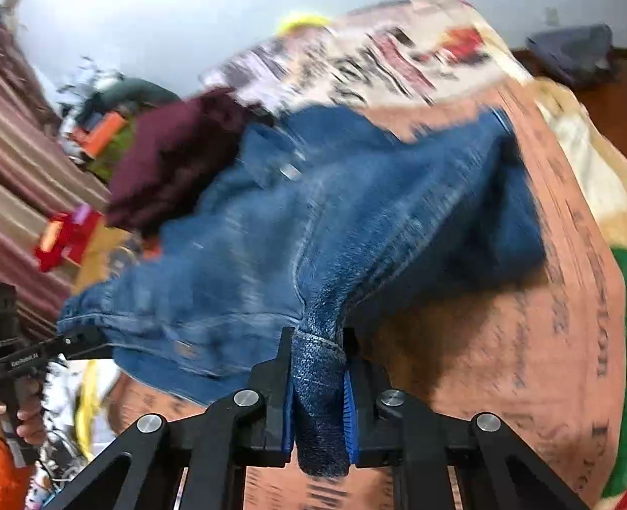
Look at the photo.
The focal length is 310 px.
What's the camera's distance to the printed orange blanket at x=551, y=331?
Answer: 5.1 inches
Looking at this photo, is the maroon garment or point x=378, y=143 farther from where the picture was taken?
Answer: The maroon garment
